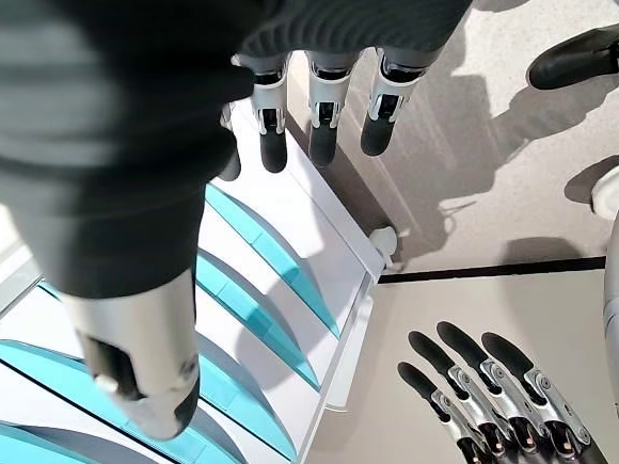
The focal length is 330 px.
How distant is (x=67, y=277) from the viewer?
54 millimetres

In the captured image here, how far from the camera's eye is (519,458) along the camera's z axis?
0.623 feet

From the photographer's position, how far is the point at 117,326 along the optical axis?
0.198 ft

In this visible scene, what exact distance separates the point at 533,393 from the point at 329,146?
19.3 cm

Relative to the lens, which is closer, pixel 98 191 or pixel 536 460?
pixel 98 191

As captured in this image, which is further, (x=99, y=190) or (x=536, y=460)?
(x=536, y=460)

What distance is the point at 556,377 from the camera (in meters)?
0.654

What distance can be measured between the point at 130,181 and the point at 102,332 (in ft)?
0.103

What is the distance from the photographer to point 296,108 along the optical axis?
0.814 meters

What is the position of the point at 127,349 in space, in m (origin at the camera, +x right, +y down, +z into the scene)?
(-0.036, 0.023, 0.063)

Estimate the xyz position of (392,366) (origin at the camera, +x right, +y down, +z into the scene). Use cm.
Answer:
(22.0, 35.8, 87.0)

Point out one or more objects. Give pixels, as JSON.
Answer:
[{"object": "drawers", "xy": [255, 261]}]

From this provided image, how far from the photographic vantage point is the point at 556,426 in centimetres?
19.1

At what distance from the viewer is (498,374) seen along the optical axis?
20.4 centimetres

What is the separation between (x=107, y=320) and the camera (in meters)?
0.059

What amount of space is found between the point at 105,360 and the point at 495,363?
0.221 meters

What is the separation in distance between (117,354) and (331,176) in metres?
0.900

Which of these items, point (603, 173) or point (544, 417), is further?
point (603, 173)
